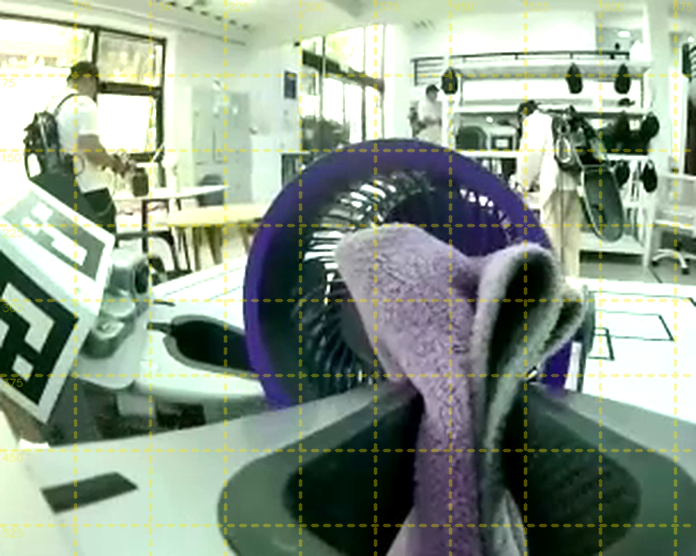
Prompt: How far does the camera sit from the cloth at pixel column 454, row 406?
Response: 0.09 m

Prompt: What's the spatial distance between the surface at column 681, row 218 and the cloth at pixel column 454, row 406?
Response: 3.18 m

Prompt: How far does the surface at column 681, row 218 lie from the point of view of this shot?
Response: 1.88 m

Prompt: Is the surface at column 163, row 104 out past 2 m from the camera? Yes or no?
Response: yes

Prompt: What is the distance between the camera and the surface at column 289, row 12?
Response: 3.70 m

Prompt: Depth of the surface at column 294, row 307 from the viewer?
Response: 0.18 m

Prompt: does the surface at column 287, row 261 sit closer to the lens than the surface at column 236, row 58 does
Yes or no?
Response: yes

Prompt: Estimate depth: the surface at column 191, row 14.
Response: 3.62 m

